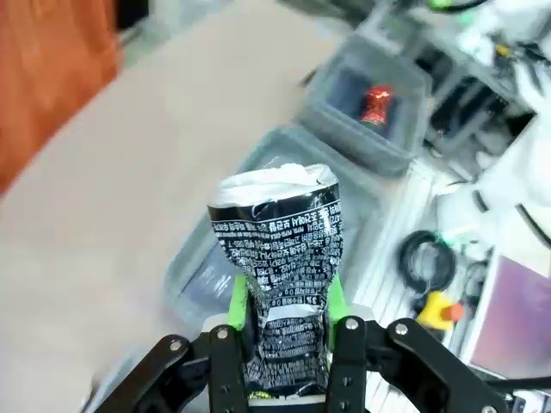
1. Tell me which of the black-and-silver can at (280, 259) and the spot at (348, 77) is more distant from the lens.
the spot at (348, 77)
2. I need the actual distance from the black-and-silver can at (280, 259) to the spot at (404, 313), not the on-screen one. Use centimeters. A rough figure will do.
64 cm
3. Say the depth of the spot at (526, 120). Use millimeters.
1982 mm
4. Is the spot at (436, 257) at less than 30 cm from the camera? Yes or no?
no
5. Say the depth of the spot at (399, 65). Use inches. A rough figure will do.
26 in
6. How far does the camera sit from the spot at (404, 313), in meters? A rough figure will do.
0.64 m
